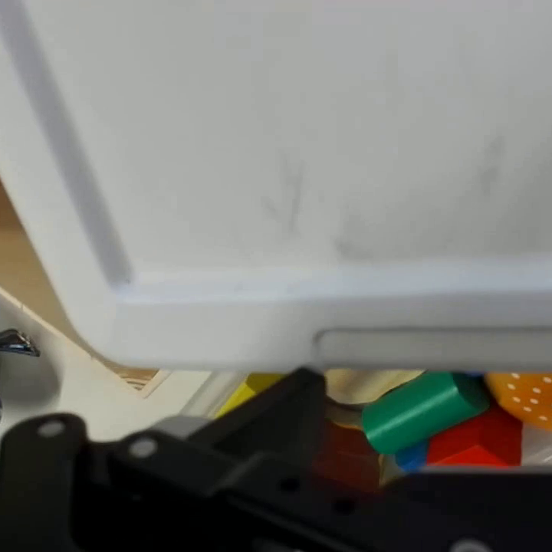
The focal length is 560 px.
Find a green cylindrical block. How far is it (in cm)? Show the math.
Pixel: (441, 399)
Endpoints: (411, 381), (436, 433)
Span in pixels = sqrt((436 - 411)^2 + (433 - 381)^2) = 58 px
True span ≈ 2.7 cm
Depth = focal length * true span / span in pixels = 560 * 2.7 / 58 = 26.1 cm
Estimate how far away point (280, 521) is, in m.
0.087
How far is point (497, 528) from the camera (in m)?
0.083
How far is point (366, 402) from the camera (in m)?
0.299
